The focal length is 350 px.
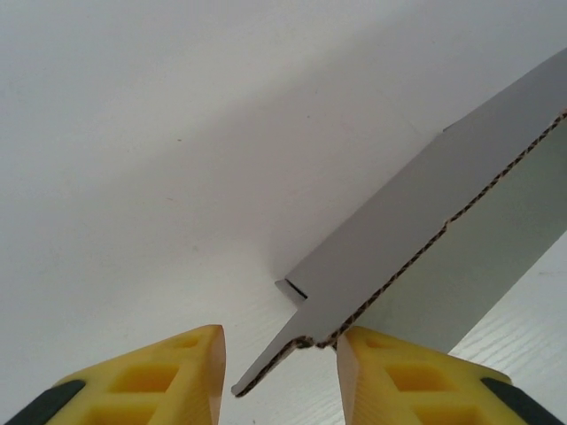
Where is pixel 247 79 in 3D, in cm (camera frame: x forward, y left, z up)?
(23.4, 2.2, 9.0)

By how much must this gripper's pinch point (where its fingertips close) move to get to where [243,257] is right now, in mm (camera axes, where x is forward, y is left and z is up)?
(126, 25, 6)

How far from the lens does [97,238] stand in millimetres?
220

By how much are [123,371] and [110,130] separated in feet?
0.655

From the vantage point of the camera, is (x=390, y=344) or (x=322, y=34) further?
(x=322, y=34)

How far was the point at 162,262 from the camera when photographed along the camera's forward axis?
218mm

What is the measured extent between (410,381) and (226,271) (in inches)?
6.22

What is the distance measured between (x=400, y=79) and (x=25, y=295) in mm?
281

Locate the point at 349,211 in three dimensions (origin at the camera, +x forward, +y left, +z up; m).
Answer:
(0.223, -0.045, 0.001)

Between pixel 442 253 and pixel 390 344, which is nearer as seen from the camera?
pixel 390 344

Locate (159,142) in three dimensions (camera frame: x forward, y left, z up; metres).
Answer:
(0.228, 0.080, 0.046)

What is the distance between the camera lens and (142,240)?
22.0 centimetres

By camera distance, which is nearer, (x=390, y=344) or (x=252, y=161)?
(x=390, y=344)

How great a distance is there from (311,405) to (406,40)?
0.248 meters

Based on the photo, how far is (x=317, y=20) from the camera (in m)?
0.240

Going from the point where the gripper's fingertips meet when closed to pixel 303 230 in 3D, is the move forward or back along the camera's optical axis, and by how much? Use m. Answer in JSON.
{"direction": "forward", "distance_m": 0.129}

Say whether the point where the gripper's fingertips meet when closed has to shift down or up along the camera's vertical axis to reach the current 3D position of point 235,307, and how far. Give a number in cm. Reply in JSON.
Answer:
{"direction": "down", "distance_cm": 2.4}

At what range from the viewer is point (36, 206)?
0.728 ft

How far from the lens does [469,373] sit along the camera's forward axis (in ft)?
0.214

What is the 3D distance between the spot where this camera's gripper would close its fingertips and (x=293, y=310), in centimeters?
12.5

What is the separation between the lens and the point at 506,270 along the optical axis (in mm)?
218

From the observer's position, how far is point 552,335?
0.214 meters

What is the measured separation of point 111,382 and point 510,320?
23.5cm

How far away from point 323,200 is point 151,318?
0.130 meters

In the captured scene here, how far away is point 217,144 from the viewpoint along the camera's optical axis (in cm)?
22.8
